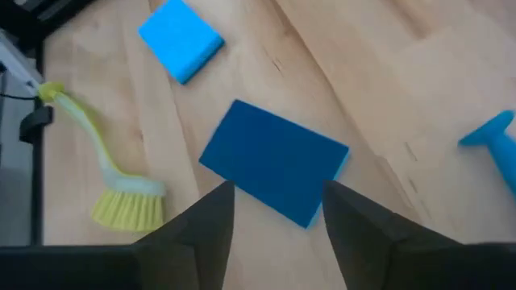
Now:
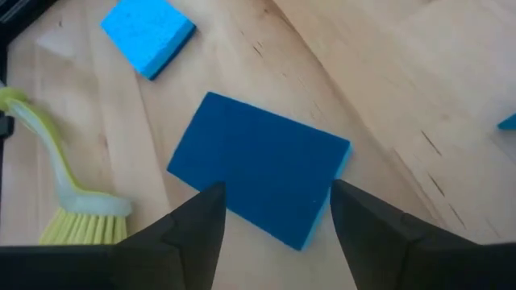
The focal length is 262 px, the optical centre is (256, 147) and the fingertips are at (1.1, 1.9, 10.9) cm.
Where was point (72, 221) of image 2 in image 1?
[120, 197]
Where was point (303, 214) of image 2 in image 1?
[309, 201]
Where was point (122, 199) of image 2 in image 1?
[158, 183]
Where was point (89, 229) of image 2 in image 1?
[136, 205]
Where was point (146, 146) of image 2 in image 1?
[178, 140]
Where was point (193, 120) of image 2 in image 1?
[222, 122]
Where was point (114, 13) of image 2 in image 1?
[151, 22]
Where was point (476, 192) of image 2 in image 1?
[441, 191]
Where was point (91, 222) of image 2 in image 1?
[137, 199]
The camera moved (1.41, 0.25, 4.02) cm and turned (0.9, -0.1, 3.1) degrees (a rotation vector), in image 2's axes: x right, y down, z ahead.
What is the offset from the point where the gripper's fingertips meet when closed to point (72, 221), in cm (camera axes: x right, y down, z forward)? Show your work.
Match in image 1: (120, 197)
Lens distortion: small
With the camera's turn undone = (120, 197) rotated by (-0.9, 0.1, -3.1) degrees = (123, 209)
Shift in x = 123 − 72 = 51 px
Pixels from centre = 123 − 256 = -133 px
Depth = (focal length × move right − pixels from centre × move ahead) / shift = (262 × 1.41 − (-133) × 4.02) / 51 = (369.42 − (-534.66)) / 51 = 904.08 / 51 = 17.7 cm
Right of the camera ≈ -12.6 cm
Down from the camera ≈ 5.1 cm
Offset = (right, down, depth) − fingertips = (-12.6, 5.1, 17.7) − (1.1, 1.9, 10.9) = (-13.7, 3.2, 6.8) cm
Is that point where the fingertips would close? no
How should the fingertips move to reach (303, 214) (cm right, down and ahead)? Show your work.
Match in image 1: (309, 201)
Lens distortion: small
With the camera's turn undone = (309, 201) rotated by (-0.9, 0.1, -3.1) degrees = (313, 202)
Shift in y = 202 − 214 = -12 px
Pixels from centre = 202 − 147 = 55 px
Depth = (focal length × move down − pixels from centre × move ahead) / shift = (262 × 0.25 − 55 × 4.02) / (-12) = (65.5 − 221.1) / (-12) = -155.6 / (-12) = 13.0 cm
Right of the camera = (x − centre x) × depth / focal length = (303 − 256) × 13.0 / 262 = 2.3 cm
Down from the camera = (y − centre y) × depth / focal length = (214 − 147) × 13.0 / 262 = 3.3 cm
Offset = (right, down, depth) − fingertips = (2.3, 3.3, 13.0) − (1.1, 1.9, 10.9) = (1.2, 1.4, 2.1) cm
Is that point where the fingertips would close? no
